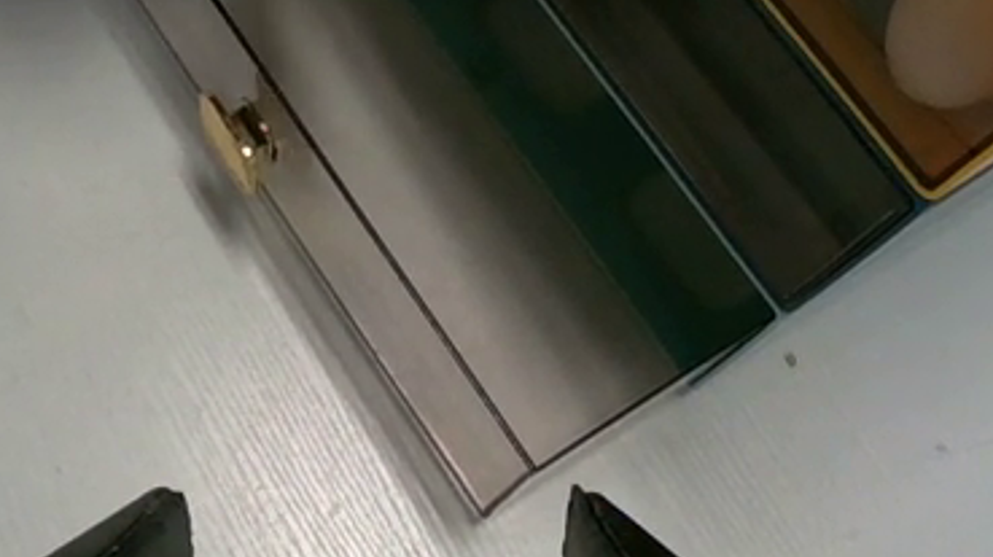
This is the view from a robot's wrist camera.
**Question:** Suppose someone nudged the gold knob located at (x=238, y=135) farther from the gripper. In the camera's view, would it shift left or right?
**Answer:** Left

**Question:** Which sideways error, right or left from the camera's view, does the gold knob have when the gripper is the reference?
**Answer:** Left

